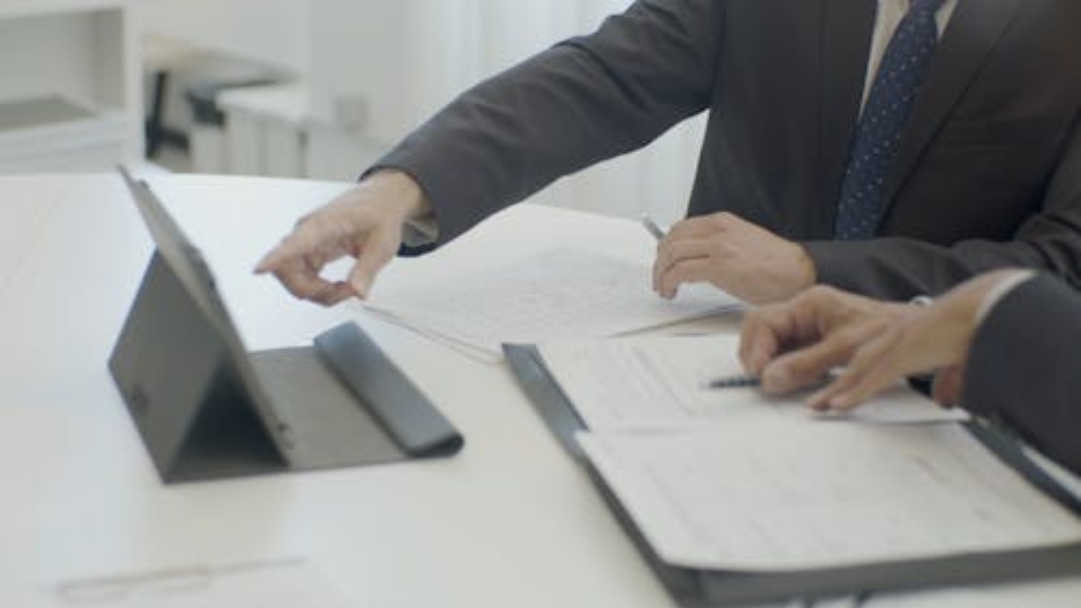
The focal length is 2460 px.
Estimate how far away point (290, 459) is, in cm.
155.7
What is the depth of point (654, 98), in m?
2.06
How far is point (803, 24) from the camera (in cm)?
200.2
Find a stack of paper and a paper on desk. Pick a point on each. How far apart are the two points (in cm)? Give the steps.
Stack of paper: at (543, 301), depth ≈ 184.2 cm
Paper on desk: at (686, 392), depth ≈ 165.4 cm
Difference across the image ≈ 11.4 cm
Depth difference = 184.2 − 165.4 = 18.8 cm
Total distance = √(difference across the image² + depth difference²) = √(11.4² + 18.8²) = 22.0 cm
